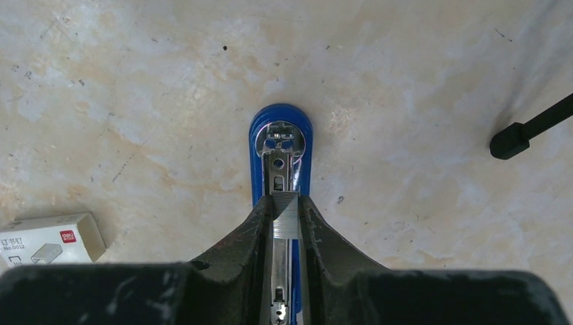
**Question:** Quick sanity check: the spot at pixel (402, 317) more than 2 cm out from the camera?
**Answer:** yes

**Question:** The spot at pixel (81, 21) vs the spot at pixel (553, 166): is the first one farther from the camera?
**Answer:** no

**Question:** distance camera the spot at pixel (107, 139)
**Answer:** 19.4 cm

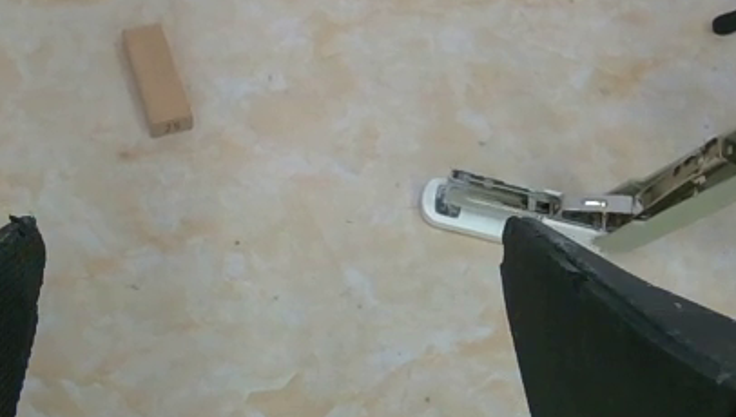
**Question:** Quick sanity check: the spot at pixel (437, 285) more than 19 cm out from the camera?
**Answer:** yes

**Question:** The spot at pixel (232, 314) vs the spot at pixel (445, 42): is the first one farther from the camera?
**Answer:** no

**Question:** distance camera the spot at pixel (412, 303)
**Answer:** 43.1 cm

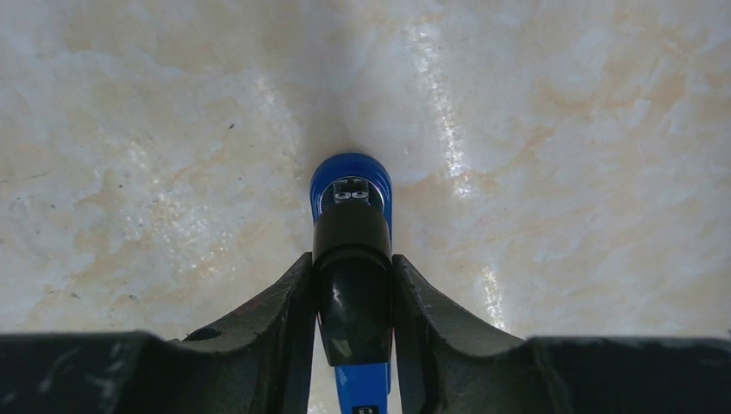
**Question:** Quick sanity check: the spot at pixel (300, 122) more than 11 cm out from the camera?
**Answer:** yes

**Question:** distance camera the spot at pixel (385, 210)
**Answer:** 16.3 cm

